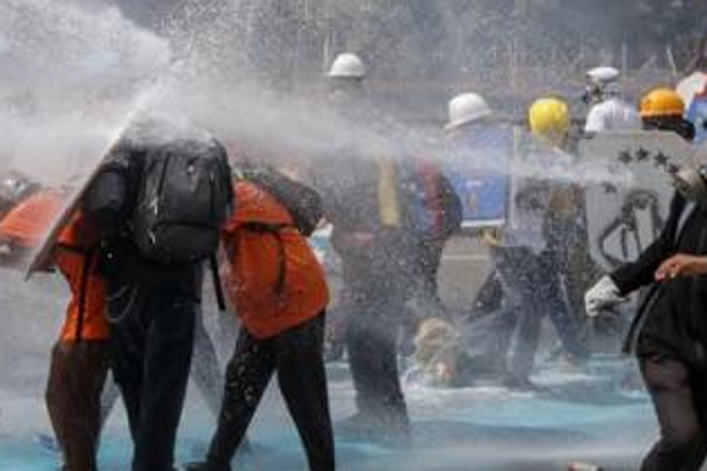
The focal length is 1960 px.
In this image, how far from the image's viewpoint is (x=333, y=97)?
8992 mm

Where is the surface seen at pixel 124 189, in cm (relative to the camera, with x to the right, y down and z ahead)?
(-74, -15, 634)

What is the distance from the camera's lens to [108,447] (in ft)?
27.4

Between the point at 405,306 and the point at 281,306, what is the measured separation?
3.01 meters

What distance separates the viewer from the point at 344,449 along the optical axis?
8.45m

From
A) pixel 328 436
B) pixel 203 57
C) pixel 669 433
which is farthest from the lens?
pixel 203 57

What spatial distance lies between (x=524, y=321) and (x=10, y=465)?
332 cm

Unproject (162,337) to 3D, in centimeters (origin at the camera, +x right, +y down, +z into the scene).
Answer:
(-63, 34, 642)

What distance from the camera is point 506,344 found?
10418 mm

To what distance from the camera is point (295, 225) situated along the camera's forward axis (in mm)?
7253

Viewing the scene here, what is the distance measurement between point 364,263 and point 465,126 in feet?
4.81

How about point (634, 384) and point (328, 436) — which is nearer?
point (328, 436)

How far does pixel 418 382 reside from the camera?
10.4m

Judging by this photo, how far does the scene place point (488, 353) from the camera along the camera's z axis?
1042 centimetres

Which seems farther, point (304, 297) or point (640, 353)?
point (304, 297)

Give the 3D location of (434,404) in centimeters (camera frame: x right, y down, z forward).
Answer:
(40, 84, 981)

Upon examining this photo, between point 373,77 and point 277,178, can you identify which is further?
point 373,77

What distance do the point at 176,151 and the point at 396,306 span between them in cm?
298

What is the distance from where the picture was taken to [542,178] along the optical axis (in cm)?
1020

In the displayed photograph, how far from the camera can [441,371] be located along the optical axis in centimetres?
1028

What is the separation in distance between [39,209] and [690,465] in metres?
2.35

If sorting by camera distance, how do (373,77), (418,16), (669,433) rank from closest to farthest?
(669,433)
(373,77)
(418,16)

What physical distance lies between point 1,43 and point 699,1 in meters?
36.8
